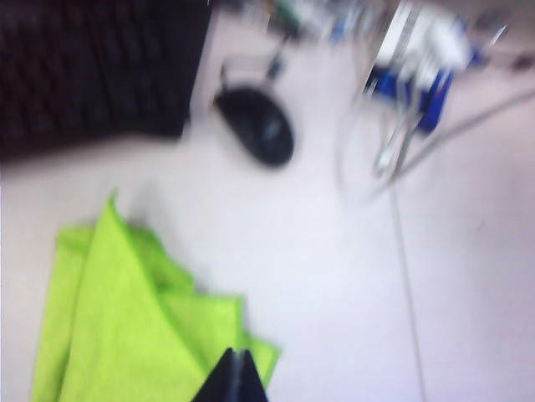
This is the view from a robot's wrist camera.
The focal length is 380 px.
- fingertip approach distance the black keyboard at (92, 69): 311 millimetres
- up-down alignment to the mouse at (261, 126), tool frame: down 41 millimetres
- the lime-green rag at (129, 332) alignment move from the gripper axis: left 105 millimetres, down 154 millimetres
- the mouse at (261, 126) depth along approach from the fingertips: 313 millimetres
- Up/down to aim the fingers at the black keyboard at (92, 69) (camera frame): up
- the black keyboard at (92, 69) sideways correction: left 166 millimetres
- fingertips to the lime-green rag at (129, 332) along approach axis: 145 millimetres
